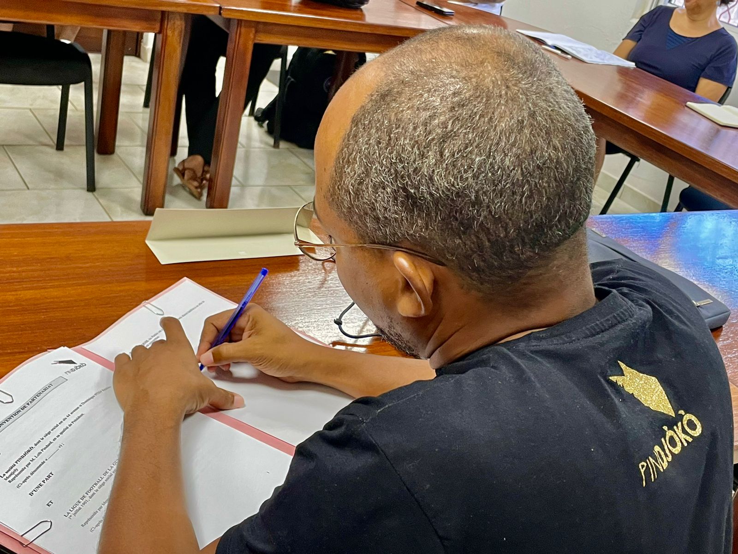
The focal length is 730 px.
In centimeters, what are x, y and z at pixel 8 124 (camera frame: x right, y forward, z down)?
(-165, 334, -70)

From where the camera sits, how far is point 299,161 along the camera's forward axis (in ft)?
12.3

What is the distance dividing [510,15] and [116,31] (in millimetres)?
3088

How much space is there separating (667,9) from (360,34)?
2000mm

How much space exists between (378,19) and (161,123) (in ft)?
2.85

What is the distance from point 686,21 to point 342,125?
3.53 m

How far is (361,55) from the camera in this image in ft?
12.4

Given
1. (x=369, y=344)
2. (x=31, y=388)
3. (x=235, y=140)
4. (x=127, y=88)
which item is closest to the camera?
(x=31, y=388)

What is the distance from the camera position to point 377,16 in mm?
2709

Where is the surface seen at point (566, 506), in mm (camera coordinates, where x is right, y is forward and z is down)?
(149, 552, 174)

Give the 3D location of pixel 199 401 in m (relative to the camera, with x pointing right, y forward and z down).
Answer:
(-0.20, 0.84, 0.14)

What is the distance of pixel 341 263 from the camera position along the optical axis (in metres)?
0.76

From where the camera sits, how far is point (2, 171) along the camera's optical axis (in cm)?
292

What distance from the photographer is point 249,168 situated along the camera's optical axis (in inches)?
138

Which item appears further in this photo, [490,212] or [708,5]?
[708,5]

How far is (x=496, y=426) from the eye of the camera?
559mm

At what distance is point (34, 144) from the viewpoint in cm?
322

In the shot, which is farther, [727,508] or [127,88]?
[127,88]

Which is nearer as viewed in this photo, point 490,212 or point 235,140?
point 490,212

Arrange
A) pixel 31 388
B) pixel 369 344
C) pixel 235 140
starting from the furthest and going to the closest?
1. pixel 235 140
2. pixel 369 344
3. pixel 31 388

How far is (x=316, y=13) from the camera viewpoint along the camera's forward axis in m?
2.49

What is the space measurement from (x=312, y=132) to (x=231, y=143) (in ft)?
4.22

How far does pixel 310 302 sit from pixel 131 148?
2.55 meters
